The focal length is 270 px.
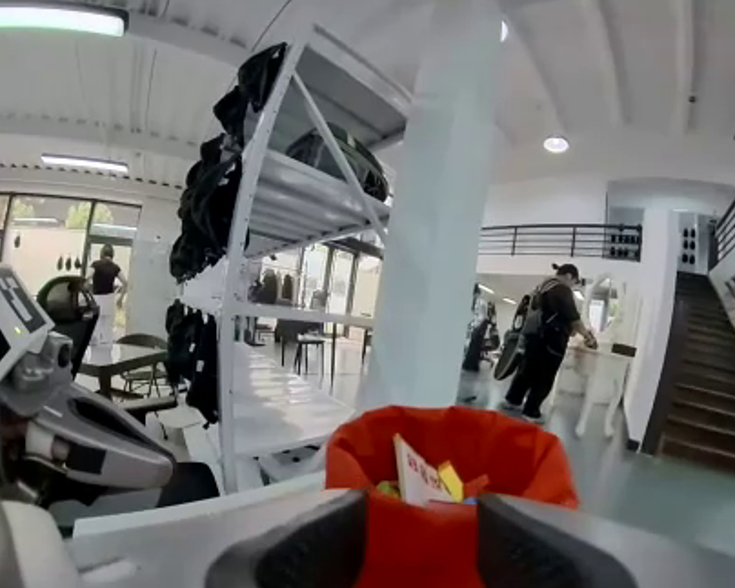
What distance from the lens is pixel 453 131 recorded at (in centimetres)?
79.3

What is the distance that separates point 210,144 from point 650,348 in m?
3.35

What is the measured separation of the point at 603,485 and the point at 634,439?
845mm

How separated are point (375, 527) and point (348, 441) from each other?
0.09 metres

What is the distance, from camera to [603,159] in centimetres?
419.9

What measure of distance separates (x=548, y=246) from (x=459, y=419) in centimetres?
638.7

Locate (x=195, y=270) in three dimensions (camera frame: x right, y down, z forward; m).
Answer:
(-0.702, -0.119, 1.092)

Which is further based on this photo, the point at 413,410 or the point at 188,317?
the point at 188,317

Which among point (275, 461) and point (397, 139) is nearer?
point (275, 461)

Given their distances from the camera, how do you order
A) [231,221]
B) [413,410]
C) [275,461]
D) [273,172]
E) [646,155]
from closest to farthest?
[413,410] < [231,221] < [273,172] < [275,461] < [646,155]

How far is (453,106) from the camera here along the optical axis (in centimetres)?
80.6

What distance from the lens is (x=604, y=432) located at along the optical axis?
5.598 feet

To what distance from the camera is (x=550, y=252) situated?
520.8 centimetres

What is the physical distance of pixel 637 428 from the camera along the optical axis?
1.44 metres

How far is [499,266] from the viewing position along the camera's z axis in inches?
233.86

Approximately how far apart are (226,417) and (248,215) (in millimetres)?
512

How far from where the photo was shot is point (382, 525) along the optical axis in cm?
9.8

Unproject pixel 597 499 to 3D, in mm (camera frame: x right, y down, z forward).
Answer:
(1241, 1084, 884)

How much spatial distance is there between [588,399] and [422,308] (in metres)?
2.21

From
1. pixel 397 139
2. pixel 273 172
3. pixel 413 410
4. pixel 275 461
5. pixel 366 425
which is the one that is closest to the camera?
pixel 366 425

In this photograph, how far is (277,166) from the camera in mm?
804

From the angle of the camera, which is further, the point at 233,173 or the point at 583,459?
the point at 583,459

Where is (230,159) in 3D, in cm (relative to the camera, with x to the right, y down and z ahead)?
(-36.3, -36.0, 70.1)
